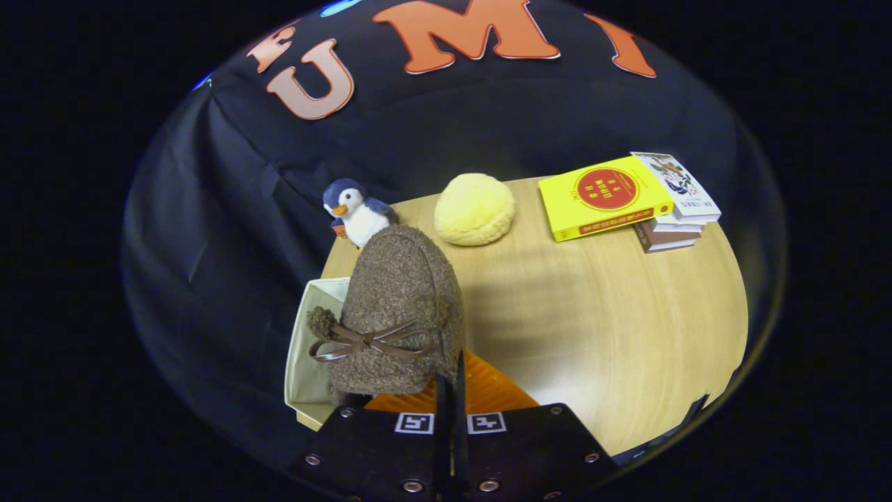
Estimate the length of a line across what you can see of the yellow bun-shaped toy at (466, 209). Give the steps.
Physical span: about 16.2 cm
Edges: (434, 209), (514, 209)
Span in pixels = 514 - 434 = 80 px
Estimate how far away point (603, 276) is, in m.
0.362
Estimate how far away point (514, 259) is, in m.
0.452
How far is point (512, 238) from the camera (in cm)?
48.2
